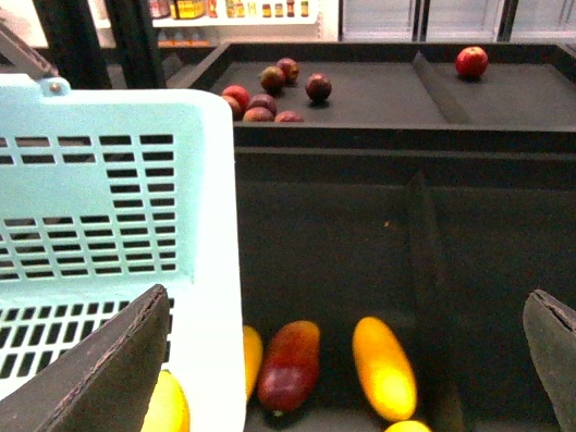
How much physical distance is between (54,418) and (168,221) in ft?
1.09

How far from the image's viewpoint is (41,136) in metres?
0.33

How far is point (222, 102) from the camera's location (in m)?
0.33

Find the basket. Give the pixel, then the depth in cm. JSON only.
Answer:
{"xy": [94, 136], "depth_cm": 33.6}

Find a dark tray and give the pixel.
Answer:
[321,256]

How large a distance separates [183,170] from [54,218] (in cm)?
12.6

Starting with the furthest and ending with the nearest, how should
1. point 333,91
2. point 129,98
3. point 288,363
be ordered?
point 333,91
point 288,363
point 129,98

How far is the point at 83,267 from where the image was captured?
41.0cm

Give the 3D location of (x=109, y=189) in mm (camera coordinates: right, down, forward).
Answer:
(-147, -22, 365)

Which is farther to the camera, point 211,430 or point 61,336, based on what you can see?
point 61,336

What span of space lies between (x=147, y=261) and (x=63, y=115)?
0.496ft

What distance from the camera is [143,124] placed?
0.33 metres

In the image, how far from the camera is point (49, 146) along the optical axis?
0.34 m

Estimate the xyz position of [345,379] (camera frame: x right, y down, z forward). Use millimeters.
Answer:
(69, 195, 517)

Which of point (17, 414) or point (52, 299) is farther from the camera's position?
point (52, 299)

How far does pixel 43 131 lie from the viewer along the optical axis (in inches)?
13.00

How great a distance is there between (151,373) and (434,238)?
22.91 inches

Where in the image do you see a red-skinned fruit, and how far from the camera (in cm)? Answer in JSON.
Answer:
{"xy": [290, 366], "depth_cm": 47.6}

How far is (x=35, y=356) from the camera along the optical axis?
1.234ft

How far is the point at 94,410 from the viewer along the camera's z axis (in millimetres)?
73

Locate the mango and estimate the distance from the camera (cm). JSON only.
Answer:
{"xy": [385, 368], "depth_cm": 48.0}
